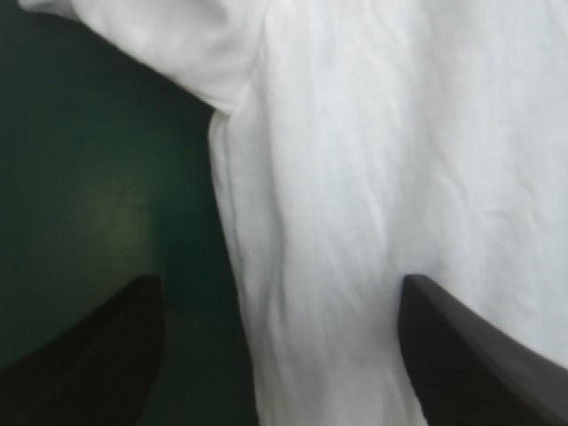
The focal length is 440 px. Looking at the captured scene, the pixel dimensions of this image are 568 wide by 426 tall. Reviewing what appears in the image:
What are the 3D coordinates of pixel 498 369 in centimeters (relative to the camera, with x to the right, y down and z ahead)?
(3.6, 3.0, 7.4)

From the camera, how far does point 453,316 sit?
0.093 m

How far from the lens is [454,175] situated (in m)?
0.116

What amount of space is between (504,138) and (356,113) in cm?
3.9

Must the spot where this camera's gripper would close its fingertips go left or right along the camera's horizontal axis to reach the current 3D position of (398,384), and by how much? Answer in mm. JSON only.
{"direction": "right", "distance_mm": 31}

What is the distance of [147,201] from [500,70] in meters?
0.098

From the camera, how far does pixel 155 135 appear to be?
0.119 metres

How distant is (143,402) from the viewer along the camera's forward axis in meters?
0.106

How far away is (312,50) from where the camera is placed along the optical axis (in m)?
0.110

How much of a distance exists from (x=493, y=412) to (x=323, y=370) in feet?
0.175

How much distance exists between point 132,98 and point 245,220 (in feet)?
0.145

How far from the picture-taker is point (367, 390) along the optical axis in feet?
0.400

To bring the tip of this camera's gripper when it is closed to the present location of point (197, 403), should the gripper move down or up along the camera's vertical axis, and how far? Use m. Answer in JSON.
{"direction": "down", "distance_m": 0.033}

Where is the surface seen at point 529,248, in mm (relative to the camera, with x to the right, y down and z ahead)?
(67, 15, 119)

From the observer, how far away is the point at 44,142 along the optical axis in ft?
0.395

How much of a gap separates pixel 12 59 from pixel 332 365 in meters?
0.118

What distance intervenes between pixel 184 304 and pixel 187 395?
29 millimetres

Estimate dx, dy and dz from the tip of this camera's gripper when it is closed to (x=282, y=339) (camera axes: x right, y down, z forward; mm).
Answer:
(-1, 8, -3)

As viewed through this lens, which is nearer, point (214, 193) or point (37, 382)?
point (37, 382)

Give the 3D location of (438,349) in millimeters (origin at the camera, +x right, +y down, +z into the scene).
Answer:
(34, 34, 95)

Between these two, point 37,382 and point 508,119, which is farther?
point 508,119

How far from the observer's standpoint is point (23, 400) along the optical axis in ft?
0.209

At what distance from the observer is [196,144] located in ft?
0.392

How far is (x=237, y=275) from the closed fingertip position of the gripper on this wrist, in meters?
0.016
